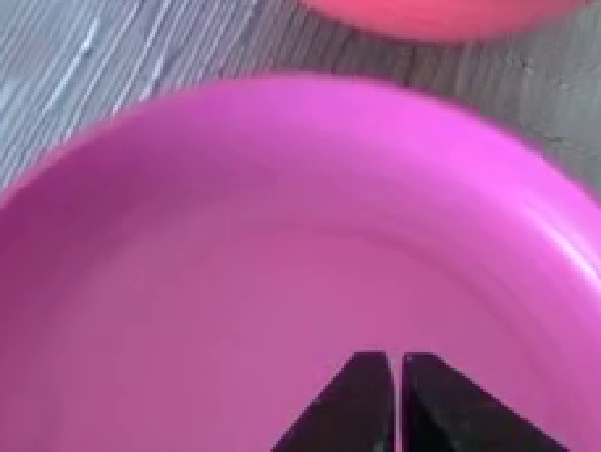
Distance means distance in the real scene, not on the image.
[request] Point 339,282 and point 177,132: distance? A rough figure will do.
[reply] 0.06 m
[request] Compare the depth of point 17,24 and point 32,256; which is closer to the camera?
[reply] point 32,256
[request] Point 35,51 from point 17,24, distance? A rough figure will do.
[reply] 0.01 m
